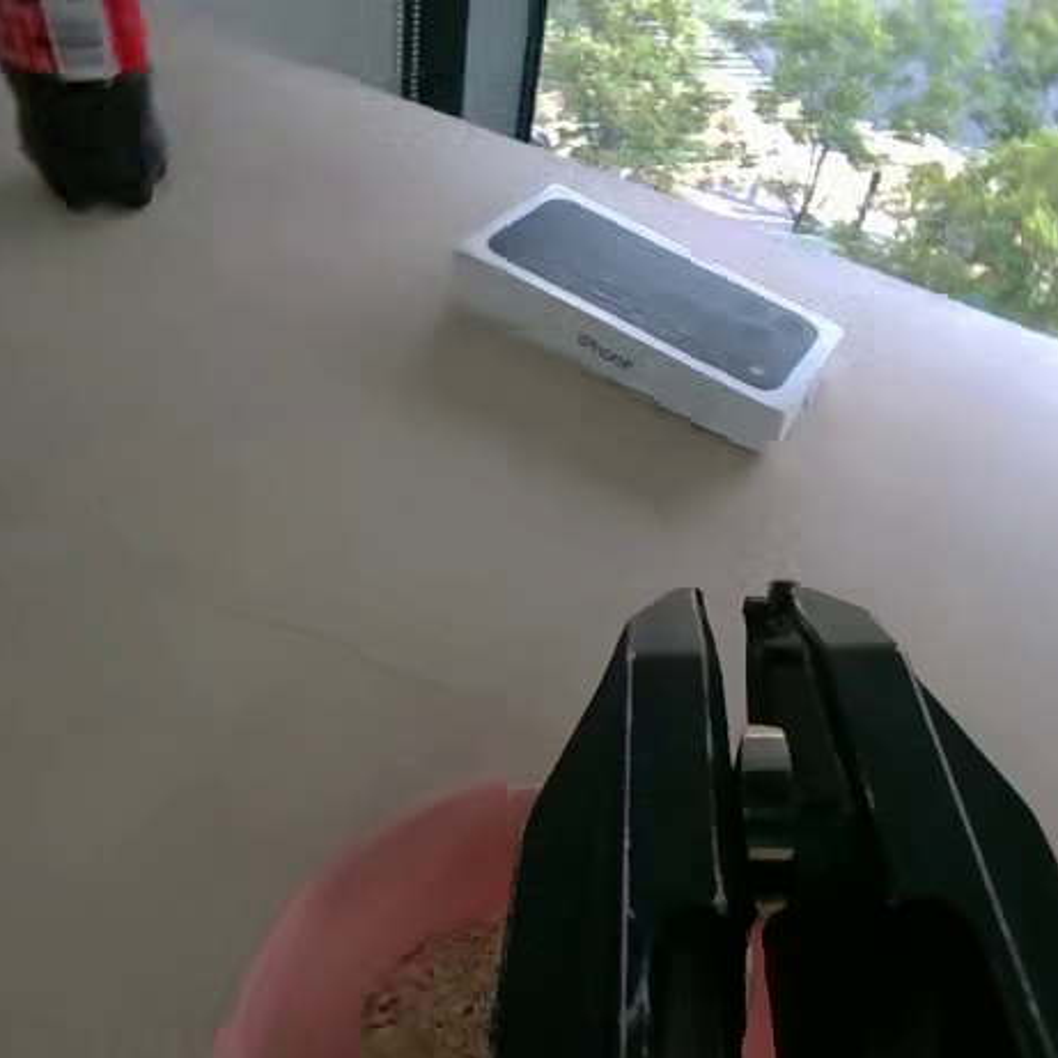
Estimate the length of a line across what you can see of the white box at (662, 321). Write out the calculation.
Actual size ≈ 18.4 cm
Edges: (479, 230), (808, 394)
Size in pixels = √((808 − 479)² + (394 − 230)²) = 368 px
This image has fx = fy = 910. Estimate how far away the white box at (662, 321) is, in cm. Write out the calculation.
Distance = focal length × actual size / size in pixels = 910 × 18.4 / 368 = 45.5 cm
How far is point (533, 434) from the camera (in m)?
0.408
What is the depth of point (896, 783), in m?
0.066
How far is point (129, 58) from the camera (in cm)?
39.6
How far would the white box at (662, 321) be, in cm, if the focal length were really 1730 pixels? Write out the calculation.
Distance = focal length × actual size / size in pixels = 1730 × 18.4 / 368 = 86.5 cm
